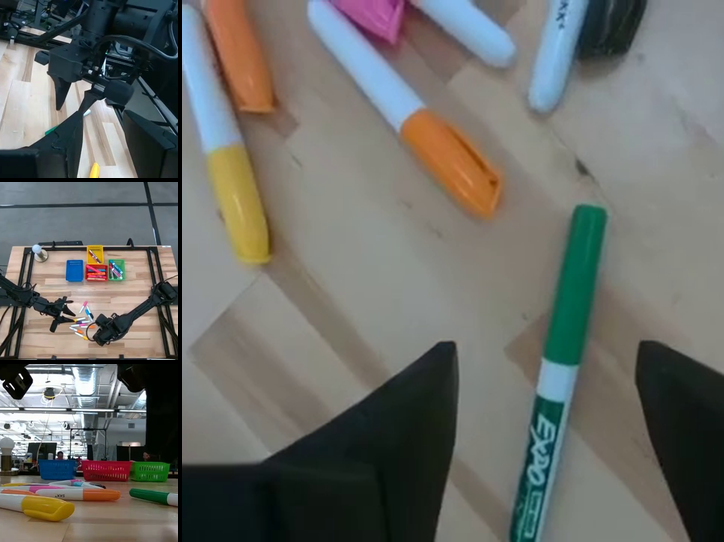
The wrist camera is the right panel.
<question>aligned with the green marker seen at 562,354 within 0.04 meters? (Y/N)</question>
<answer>Y</answer>
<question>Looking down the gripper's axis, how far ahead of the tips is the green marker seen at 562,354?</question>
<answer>Looks like 0.030 meters.</answer>
